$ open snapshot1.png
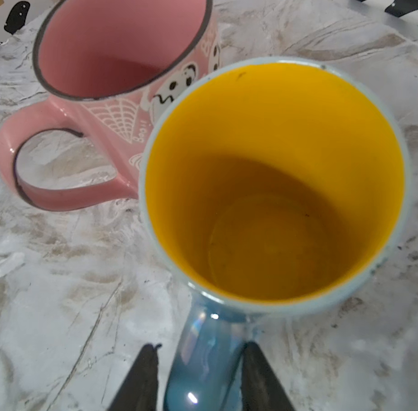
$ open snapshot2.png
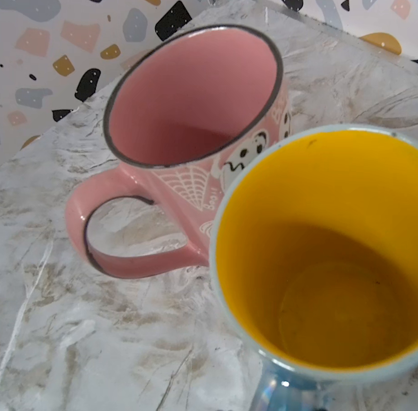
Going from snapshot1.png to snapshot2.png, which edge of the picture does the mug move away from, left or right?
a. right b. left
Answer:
b.
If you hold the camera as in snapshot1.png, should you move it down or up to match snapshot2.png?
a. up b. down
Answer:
a.
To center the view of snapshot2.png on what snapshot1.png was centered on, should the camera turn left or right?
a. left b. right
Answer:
b.
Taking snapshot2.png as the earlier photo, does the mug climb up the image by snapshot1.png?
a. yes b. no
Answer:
a.
